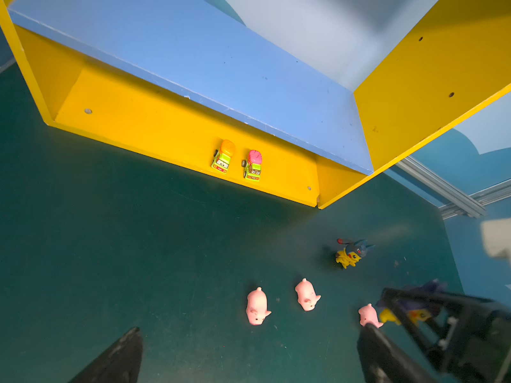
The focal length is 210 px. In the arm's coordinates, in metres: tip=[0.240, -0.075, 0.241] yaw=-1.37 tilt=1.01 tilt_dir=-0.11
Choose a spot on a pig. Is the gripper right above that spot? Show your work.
Pig: at (256, 307)
Going straight down, the gripper lands at: (172, 327)
Gap right in the image ≈ 0.110 m
Gap up in the image ≈ 0.025 m
Image right, in the arm's axes = (cos(yaw), sin(yaw)) = (cos(-1.37), sin(-1.37)) = (0.199, -0.980)
Image up, in the arm's axes = (-sin(yaw), cos(yaw)) = (0.980, 0.199)
Move = gap right * image right + gap up * image up = 0.110 * (0.199, -0.980) + 0.025 * (0.980, 0.199) = (0.046, -0.103) m
Goal = tip + move = (0.240, -0.075) + (0.046, -0.103) = (0.286, -0.178) m
Distance to move = sqrt(0.046^2 + (-0.103)^2) = 0.113 m
Lined up (within 0.02 m)? 0.113 >= 0.02, so no
